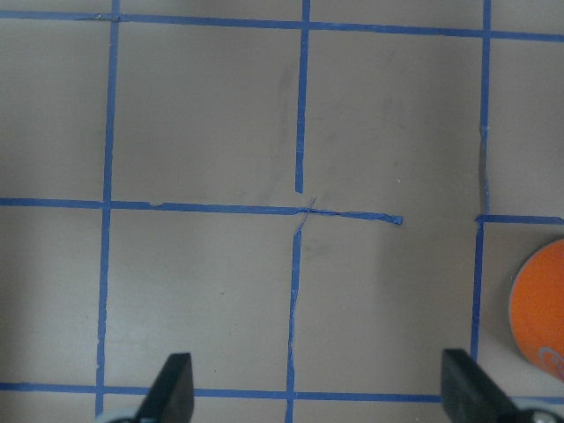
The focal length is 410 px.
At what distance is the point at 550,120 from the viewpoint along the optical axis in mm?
528

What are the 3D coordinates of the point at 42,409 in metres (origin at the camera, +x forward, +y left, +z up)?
(0.518, 0.307, -0.251)

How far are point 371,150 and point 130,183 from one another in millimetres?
308

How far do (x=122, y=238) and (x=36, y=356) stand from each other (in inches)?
7.31

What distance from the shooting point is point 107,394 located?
0.520m

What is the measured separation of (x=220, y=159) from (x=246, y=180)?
0.041m

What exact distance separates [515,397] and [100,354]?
1.768 feet

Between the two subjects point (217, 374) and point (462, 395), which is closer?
point (462, 395)

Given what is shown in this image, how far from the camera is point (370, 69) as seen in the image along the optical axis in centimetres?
52.2

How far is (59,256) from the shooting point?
1.694 ft

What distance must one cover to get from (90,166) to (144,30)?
18.6 centimetres

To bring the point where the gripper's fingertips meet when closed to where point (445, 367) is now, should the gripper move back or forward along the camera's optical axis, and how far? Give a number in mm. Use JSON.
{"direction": "back", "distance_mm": 19}

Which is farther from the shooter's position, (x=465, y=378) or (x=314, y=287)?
(x=314, y=287)

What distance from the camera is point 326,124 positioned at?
1.711 feet

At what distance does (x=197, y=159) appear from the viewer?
51.9cm

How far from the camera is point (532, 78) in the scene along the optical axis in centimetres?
52.7

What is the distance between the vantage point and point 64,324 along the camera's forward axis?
51.7 centimetres

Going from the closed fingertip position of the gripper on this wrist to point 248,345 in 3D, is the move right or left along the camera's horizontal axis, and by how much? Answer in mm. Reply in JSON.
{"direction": "left", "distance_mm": 56}

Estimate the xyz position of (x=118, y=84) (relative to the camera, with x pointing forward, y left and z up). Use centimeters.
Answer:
(51.5, 20.8, 16.2)

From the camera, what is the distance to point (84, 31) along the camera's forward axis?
1.685ft

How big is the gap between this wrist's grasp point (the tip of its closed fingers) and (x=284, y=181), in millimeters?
374

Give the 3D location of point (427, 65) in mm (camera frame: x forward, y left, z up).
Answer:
(523, -185, 188)

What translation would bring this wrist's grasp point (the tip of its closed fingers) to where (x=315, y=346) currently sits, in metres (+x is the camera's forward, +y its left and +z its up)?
(0.364, -0.029, -0.114)

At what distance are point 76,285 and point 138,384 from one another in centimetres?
15.0

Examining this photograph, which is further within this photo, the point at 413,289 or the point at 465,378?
the point at 413,289
